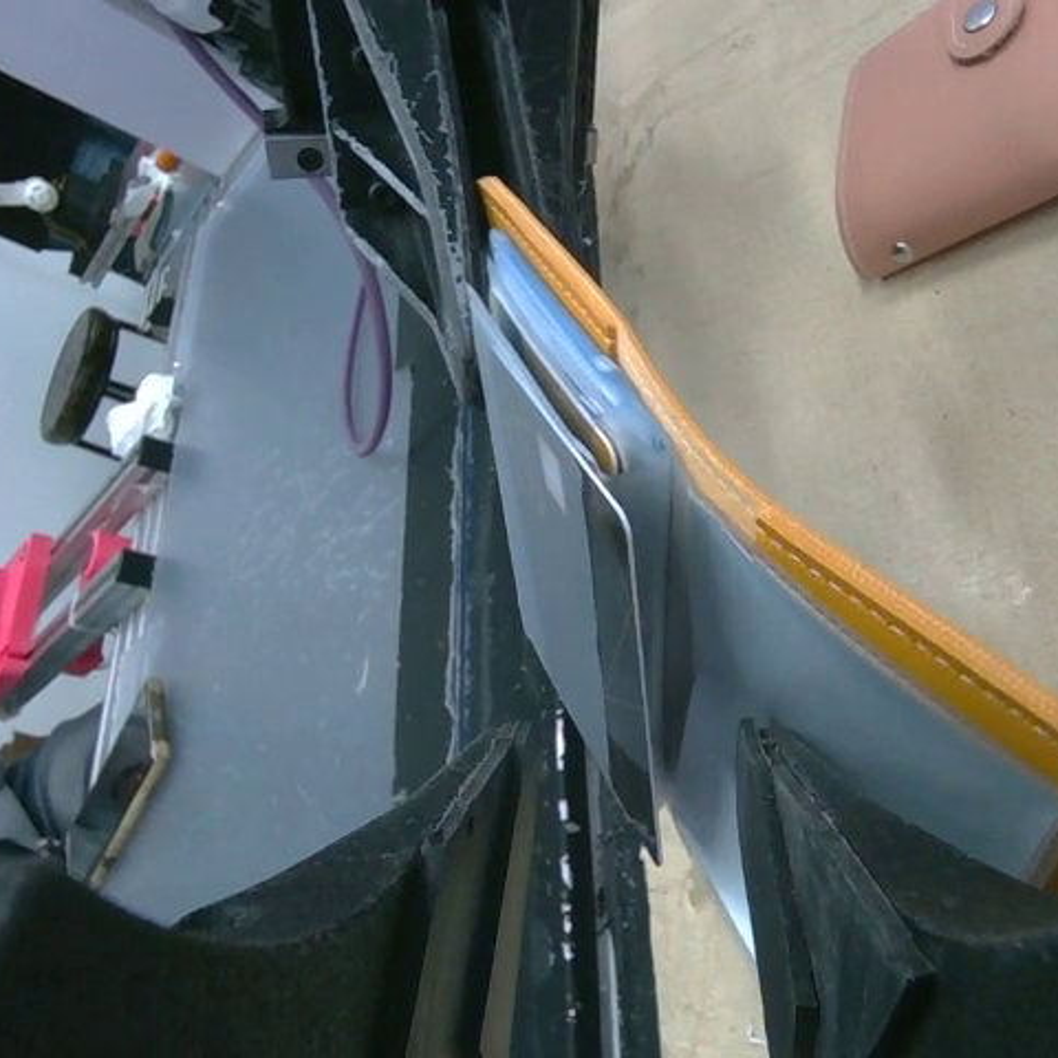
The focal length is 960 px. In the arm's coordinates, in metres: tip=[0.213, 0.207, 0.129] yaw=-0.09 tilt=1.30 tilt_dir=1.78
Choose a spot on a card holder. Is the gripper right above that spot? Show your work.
Card holder: at (1019, 93)
Where the gripper would land: (1011, 840)
Offset right in the image ≈ 0.049 m
Offset up in the image ≈ 0.181 m
Image right, in the arm's axes = (cos(yaw), sin(yaw)) = (cos(-0.09), sin(-0.09)) = (0.996, -0.090)
Image up, in the arm's axes = (-sin(yaw), cos(yaw)) = (0.090, 0.996)
Move = offset right × image right + offset up × image up = 0.049 × (0.996, -0.090) + 0.181 × (0.090, 0.996) = (0.065, 0.176) m
Goal = tip + move = (0.213, 0.207) + (0.065, 0.176) = (0.278, 0.383) m
Distance to move = √(0.065² + 0.176²) = 0.188 m
Lined up (within 0.02 m)? 0.188 ≥ 0.02, so no
